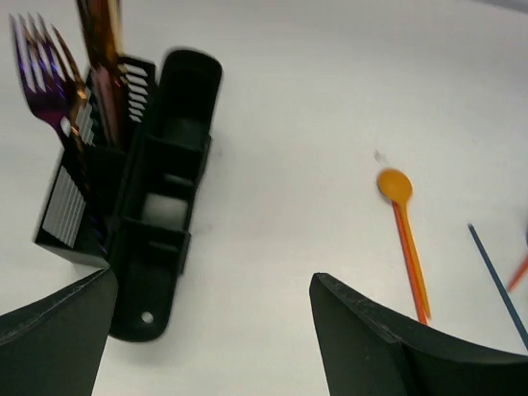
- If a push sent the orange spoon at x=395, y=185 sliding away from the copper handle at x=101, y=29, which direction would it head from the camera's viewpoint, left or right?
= right
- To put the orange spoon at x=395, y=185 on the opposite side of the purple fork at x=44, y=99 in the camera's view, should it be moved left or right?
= left
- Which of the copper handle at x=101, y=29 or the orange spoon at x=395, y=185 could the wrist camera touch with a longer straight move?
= the orange spoon
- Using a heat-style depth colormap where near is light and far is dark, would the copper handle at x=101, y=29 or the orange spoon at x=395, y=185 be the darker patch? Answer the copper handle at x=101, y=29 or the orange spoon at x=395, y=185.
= the orange spoon
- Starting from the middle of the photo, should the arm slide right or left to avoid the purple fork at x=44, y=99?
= right
